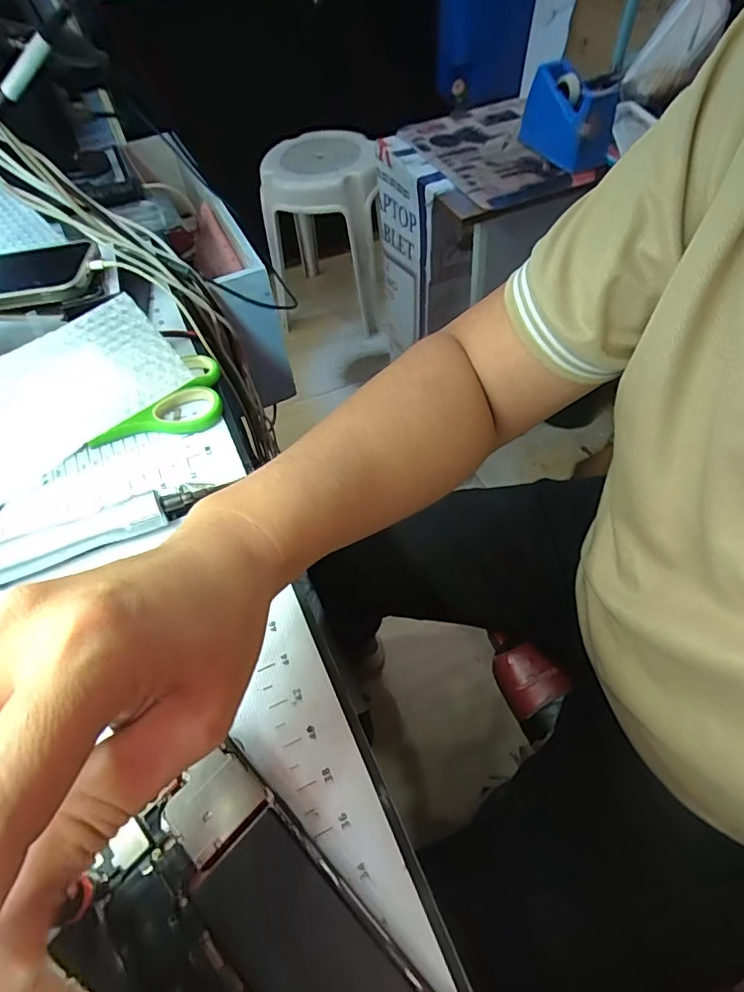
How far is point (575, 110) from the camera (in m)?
0.680
